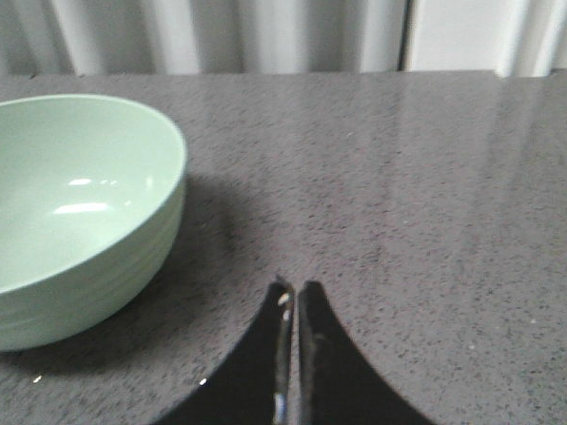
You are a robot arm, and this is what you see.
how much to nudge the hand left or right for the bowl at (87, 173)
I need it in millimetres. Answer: Left: 164 millimetres.
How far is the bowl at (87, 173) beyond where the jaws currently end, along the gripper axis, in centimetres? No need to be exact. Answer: Roughly 26 centimetres.
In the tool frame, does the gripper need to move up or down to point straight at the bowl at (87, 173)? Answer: Down.
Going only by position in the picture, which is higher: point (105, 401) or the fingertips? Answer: The fingertips.
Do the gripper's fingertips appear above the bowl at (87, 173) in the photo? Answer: No.
